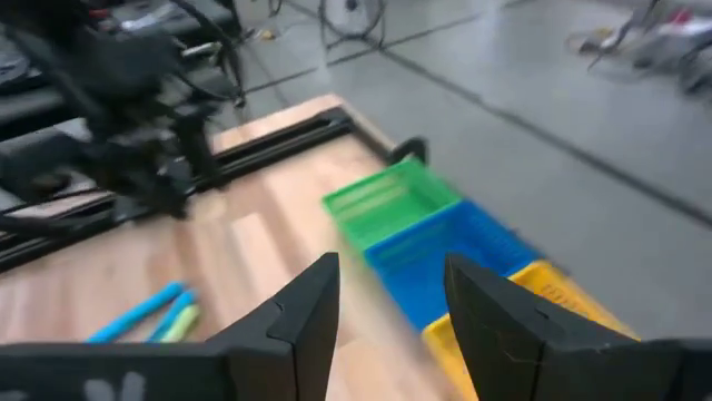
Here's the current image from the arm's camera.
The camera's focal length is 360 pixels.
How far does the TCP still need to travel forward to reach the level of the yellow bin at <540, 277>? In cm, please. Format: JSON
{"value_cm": 23.0}
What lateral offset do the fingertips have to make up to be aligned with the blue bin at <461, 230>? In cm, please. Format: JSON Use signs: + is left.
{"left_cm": -12.5}
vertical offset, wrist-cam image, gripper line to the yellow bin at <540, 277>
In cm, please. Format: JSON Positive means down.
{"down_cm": 15.1}
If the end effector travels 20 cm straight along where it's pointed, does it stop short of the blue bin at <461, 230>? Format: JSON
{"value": true}
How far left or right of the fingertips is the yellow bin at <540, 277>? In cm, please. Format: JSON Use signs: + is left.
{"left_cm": -18.0}
